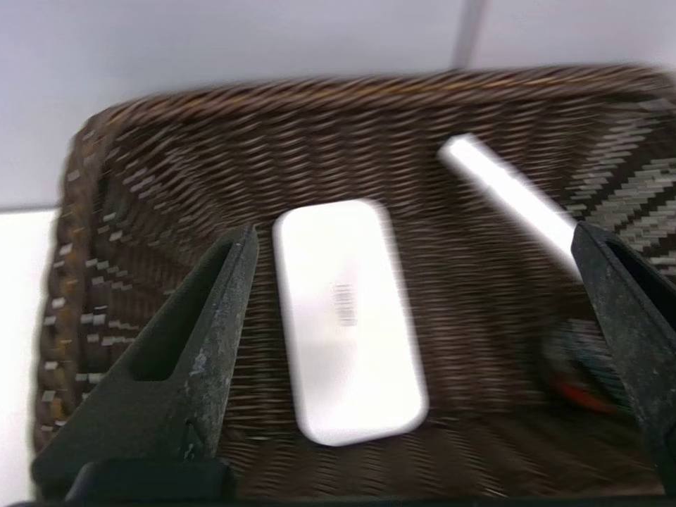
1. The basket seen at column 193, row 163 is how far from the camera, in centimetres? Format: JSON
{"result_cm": 23.8}
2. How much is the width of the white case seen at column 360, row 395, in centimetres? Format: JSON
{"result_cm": 7.2}
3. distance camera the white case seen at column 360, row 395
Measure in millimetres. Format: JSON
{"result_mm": 241}
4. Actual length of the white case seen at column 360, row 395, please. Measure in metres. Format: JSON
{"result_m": 0.137}
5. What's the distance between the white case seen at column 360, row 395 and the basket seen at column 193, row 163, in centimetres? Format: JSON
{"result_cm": 15.1}
